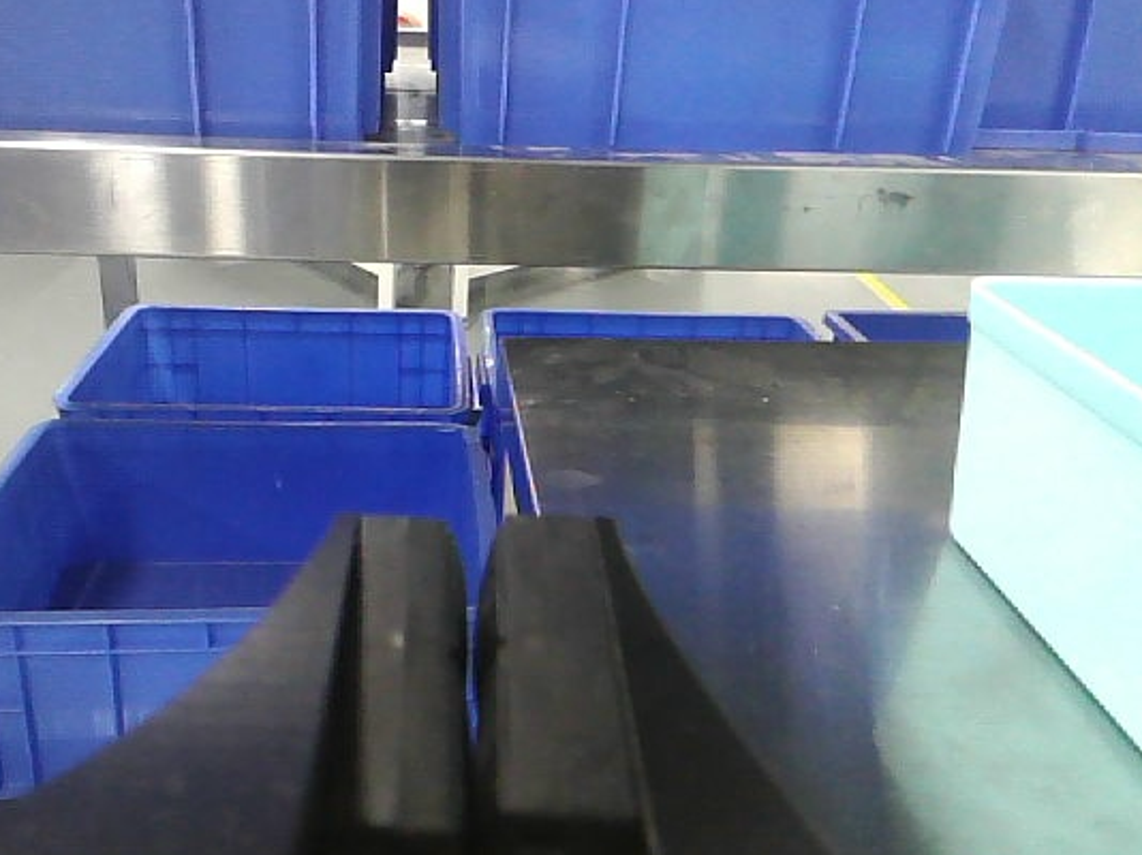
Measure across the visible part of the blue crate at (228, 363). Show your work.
True span ≈ 44.4 cm
Opposite edges: (85, 361), (469, 368)
Apparent span = sqrt((469 - 85)^2 + (368 - 361)^2) = 384 px
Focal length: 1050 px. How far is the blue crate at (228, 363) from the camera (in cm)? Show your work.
Distance = focal length * true span / apparent span = 1050 * 44.4 / 384 = 121.4 cm
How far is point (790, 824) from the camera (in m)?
0.07
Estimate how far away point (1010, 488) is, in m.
0.36
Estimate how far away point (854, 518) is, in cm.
43.0
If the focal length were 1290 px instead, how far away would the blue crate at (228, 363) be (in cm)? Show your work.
Distance = focal length * true span / apparent span = 1290 * 44.4 / 384 = 149.2 cm
